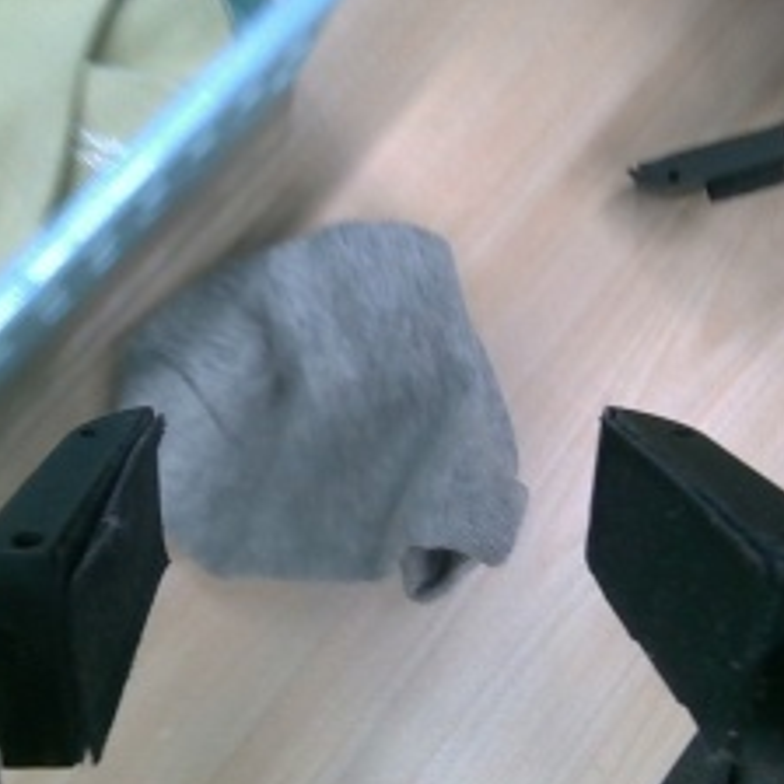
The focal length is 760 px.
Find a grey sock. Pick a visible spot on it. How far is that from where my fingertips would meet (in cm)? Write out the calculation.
Where the fingertips would meet: at (369, 463), depth ≈ 11.4 cm
Grey sock: at (313, 369), depth ≈ 16.3 cm
Ahead = object depth − fingertip depth = 16.3 − 11.4 = 4.9 cm
Right of the fingertips ≈ -0.8 cm
Down from the fingertips ≈ -1.7 cm
Distance = √(ahead² + right² + down²) = √(4.9² + (-0.8)² + (-1.7)²) = 5.2 cm
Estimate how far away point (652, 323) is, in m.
0.22
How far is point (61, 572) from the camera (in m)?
0.07
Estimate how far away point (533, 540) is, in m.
0.21
